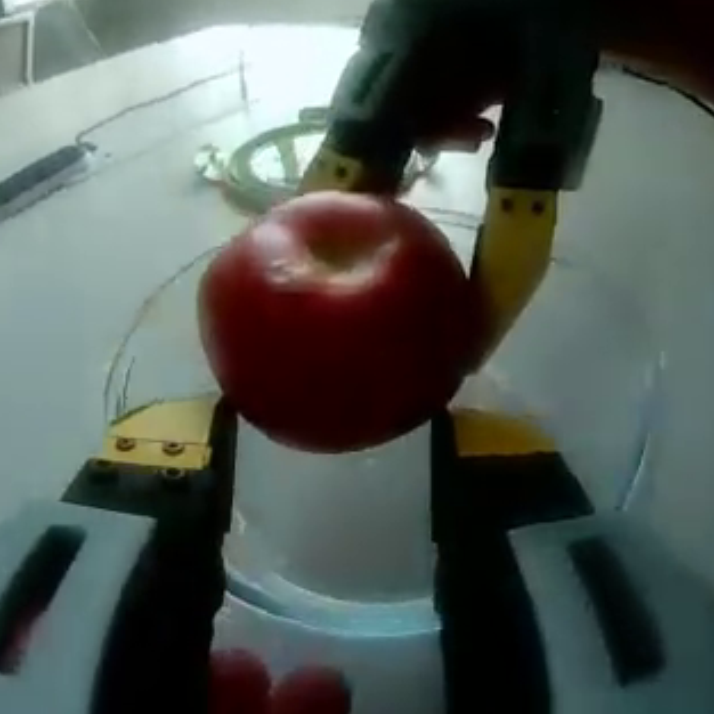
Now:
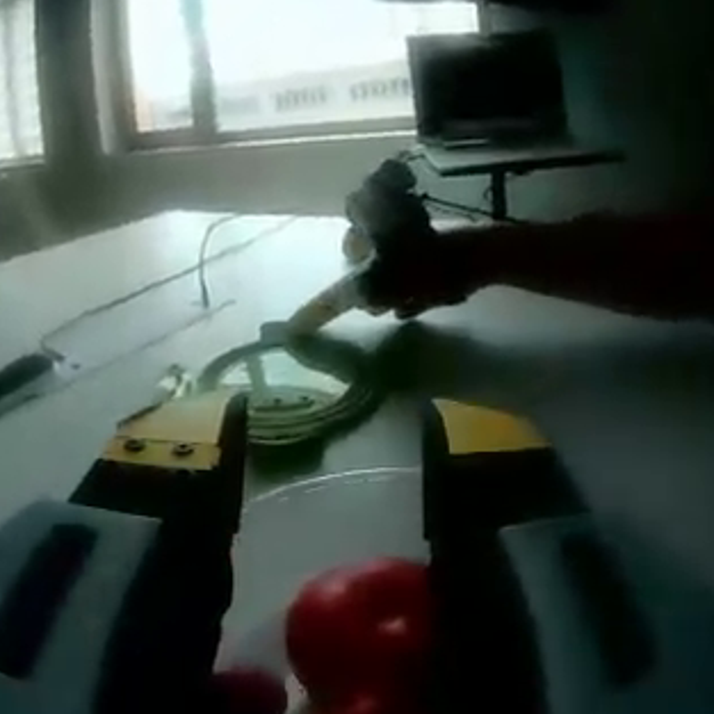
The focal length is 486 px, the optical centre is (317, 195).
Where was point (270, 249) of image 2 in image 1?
[314, 47]
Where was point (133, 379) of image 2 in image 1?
[166, 161]
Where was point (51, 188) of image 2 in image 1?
[93, 15]
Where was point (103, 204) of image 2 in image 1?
[146, 24]
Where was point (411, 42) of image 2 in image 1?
out of view
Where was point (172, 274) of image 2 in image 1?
[211, 75]
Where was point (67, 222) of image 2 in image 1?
[110, 49]
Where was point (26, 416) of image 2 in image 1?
[55, 202]
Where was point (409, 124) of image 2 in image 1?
out of view
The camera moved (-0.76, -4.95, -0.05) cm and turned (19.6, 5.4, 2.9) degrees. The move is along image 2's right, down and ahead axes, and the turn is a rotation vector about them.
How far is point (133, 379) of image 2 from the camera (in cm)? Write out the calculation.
In image 1: (166, 161)
Lens distortion: too large to triangulate
Depth by eye ~ 40.8 cm
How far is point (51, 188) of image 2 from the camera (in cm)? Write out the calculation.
In image 1: (93, 15)
Lens distortion: too large to triangulate
Depth by eye ~ 245.7 cm
